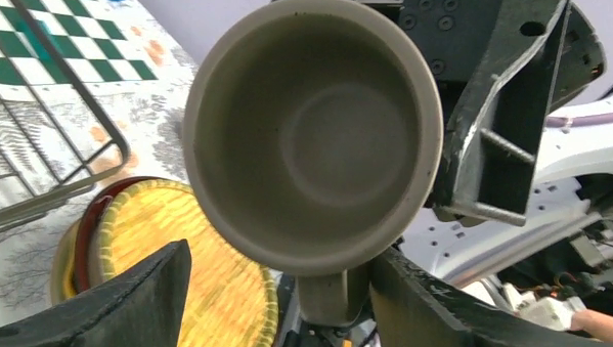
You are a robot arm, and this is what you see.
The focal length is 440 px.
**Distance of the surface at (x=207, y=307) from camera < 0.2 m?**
No

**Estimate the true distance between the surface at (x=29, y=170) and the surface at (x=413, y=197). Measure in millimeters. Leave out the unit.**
388

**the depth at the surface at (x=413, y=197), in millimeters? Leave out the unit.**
100

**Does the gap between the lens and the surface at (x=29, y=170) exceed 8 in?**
Yes

